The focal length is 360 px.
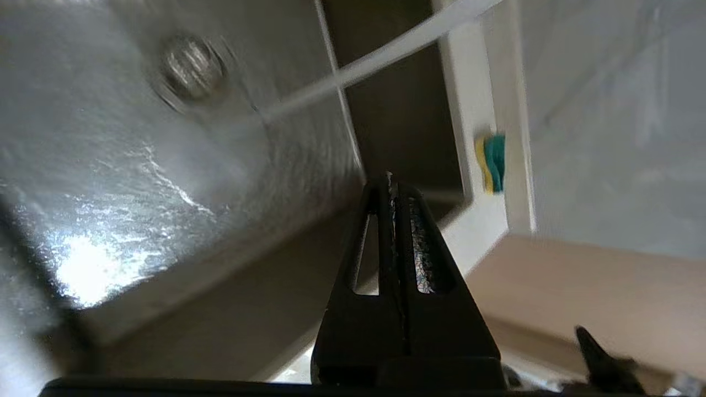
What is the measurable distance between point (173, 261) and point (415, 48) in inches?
17.53

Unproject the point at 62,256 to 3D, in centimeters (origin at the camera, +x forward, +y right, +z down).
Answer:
(39.2, -32.2, 5.7)

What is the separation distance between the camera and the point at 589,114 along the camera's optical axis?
19.74 inches

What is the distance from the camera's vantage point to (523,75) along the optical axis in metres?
0.538

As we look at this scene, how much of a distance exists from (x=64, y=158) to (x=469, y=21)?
1.794 feet

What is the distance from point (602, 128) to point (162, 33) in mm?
601

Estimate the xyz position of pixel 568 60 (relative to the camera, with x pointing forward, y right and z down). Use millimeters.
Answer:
(492, 299, -200)

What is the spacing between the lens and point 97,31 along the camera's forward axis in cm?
39.6

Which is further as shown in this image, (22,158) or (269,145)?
(269,145)

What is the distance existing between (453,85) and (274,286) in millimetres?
370

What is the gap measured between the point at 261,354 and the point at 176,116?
0.318 meters

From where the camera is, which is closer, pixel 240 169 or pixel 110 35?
pixel 110 35

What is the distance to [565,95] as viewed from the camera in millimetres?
512

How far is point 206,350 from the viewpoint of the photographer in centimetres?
36.7

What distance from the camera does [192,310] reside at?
0.445 metres

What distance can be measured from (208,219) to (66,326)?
0.194m

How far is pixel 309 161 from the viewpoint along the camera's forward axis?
61.5 centimetres

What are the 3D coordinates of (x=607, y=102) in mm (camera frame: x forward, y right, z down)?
(481, 345, -140)

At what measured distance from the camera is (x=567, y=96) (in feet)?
1.674

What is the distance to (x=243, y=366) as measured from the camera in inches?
13.20

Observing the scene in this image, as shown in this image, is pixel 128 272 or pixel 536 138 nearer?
pixel 128 272

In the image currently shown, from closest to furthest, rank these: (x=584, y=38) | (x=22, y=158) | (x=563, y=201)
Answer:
(x=22, y=158), (x=584, y=38), (x=563, y=201)

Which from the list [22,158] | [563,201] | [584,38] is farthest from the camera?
[563,201]
